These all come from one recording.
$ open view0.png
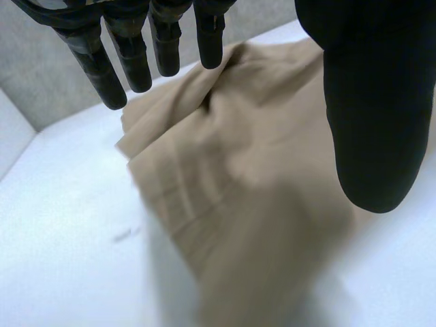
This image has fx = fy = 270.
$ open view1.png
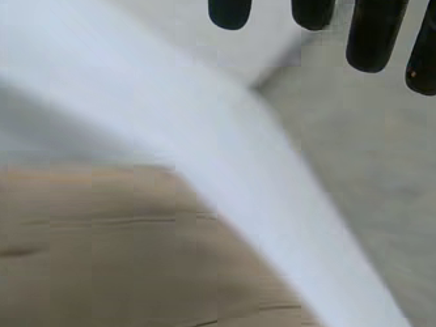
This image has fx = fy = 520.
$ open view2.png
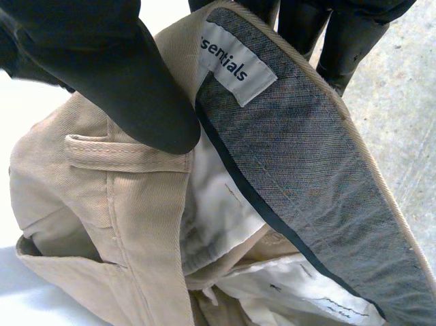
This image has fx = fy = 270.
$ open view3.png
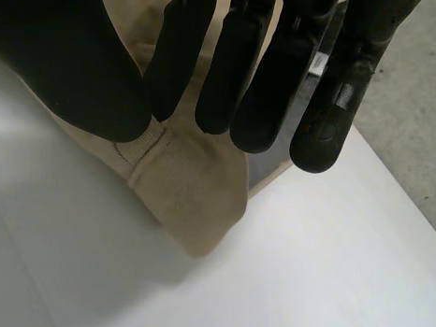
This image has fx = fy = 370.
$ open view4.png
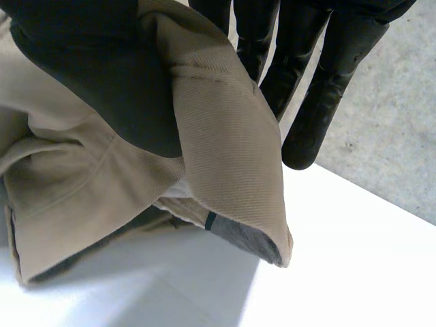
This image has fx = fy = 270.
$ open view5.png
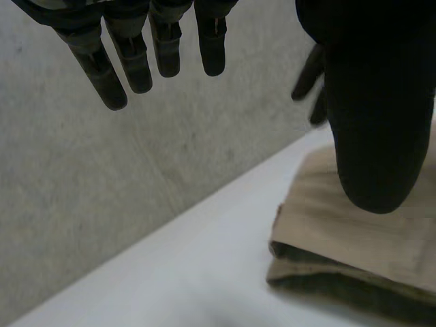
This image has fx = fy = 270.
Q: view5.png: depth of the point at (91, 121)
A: 60.8 centimetres.
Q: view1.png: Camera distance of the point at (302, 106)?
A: 88.2 centimetres.
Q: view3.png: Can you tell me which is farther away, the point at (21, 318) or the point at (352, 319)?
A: The point at (352, 319).
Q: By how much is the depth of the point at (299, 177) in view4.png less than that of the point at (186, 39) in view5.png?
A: 16.3 centimetres.
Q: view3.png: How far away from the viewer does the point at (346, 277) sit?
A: 33.9 centimetres.
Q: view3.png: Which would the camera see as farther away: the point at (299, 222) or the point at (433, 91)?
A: The point at (433, 91).
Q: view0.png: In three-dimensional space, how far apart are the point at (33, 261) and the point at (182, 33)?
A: 62.9 centimetres.
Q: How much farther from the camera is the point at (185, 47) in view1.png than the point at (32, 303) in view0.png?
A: 62.6 centimetres.
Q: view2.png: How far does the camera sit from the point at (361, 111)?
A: 63.6 centimetres.
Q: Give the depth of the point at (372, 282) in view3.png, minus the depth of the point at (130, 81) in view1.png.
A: -22.2 centimetres.
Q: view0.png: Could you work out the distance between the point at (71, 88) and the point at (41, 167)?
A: 30.0 centimetres.
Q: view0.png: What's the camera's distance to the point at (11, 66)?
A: 62.9 centimetres.
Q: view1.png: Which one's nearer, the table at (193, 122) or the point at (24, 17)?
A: The point at (24, 17).
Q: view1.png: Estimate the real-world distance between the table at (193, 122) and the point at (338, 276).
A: 25.2 centimetres.
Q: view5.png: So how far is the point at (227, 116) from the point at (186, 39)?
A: 23.4 centimetres.
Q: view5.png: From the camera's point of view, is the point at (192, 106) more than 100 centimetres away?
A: No.
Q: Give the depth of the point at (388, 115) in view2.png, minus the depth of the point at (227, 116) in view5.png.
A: -17.4 centimetres.
